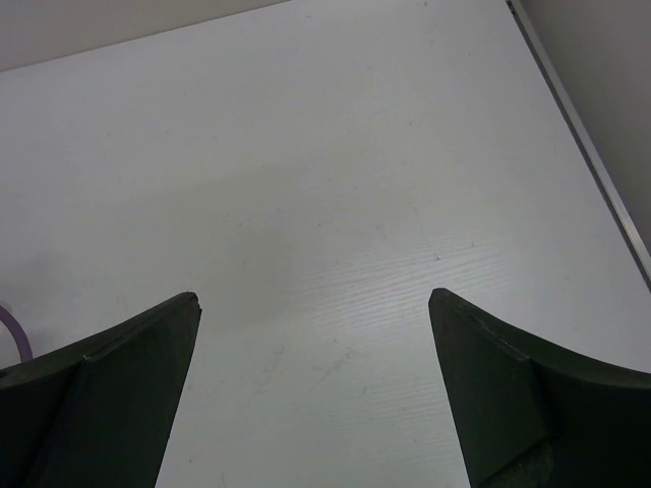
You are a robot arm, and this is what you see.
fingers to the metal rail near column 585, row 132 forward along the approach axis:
29.1 centimetres.
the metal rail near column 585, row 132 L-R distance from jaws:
Right 28.7 centimetres.
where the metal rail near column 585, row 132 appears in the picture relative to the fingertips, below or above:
Above.
